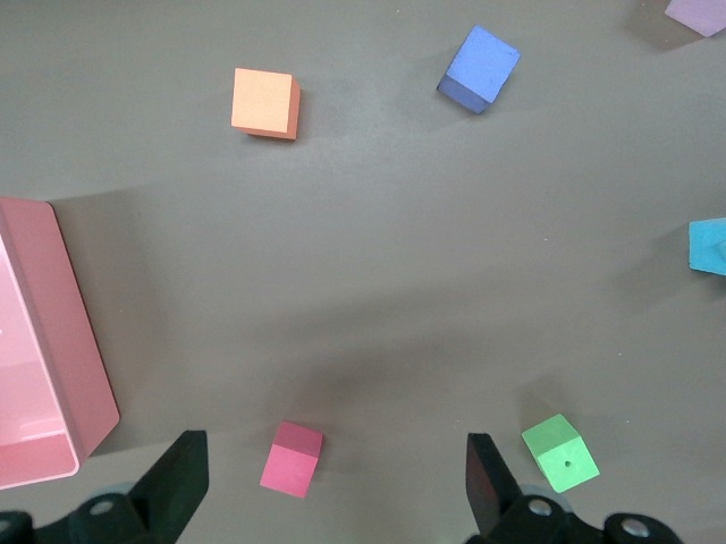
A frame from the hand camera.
nearer item, point (649, 432) vs point (419, 54) ... Point (419, 54)
depth of point (284, 372) ... 58 centimetres
point (162, 86) camera depth ... 52 centimetres
range to point (632, 49) ... 52 centimetres
distance camera to point (454, 175) ... 54 centimetres
point (674, 230) depth value ... 55 centimetres
